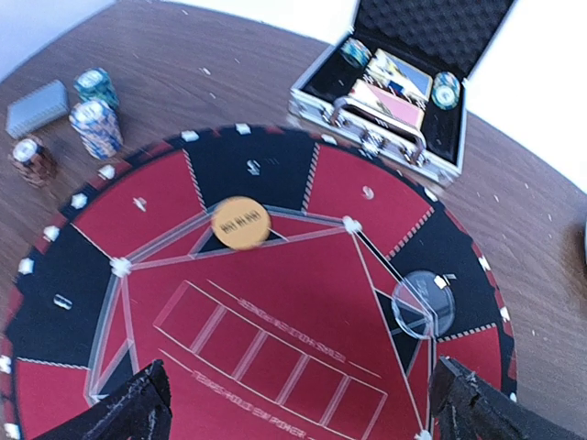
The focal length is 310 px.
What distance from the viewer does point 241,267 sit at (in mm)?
249

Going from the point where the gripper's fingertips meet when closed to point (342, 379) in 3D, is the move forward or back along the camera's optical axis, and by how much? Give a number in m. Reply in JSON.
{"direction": "forward", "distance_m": 0.124}

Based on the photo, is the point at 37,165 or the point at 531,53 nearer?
the point at 37,165

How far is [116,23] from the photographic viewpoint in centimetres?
42.1

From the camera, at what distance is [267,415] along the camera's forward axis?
19.5 centimetres

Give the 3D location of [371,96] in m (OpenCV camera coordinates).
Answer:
(0.089, -0.146, 0.350)

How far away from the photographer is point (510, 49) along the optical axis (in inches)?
13.33

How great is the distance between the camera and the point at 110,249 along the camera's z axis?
23.6cm

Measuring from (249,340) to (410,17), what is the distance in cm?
45.2

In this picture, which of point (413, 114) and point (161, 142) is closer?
point (161, 142)

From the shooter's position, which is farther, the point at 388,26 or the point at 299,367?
the point at 388,26

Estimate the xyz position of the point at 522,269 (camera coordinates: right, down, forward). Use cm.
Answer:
(26.2, 6.1, 29.6)

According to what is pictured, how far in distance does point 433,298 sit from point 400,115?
0.700ft

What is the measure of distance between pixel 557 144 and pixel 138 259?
63.1cm

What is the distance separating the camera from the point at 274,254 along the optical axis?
260 millimetres

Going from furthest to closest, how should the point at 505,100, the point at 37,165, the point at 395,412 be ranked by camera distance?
the point at 505,100 > the point at 37,165 > the point at 395,412

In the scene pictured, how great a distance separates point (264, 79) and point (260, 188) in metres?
0.175

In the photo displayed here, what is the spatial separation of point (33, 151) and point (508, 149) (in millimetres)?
619

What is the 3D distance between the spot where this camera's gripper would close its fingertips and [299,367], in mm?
138

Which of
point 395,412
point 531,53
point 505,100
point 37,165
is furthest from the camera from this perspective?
point 505,100

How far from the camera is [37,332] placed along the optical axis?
18.6cm

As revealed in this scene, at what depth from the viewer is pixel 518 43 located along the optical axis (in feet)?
1.067

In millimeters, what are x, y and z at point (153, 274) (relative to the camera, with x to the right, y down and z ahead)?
(-118, 47, 233)

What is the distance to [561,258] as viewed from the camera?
12.45 inches

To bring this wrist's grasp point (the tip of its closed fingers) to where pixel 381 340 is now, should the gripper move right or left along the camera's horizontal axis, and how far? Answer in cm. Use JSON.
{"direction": "right", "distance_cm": 6.6}

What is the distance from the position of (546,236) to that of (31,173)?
2.039 feet

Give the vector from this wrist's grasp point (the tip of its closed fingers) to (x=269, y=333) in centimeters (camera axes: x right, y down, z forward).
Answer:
(-2.4, 3.4, 13.5)
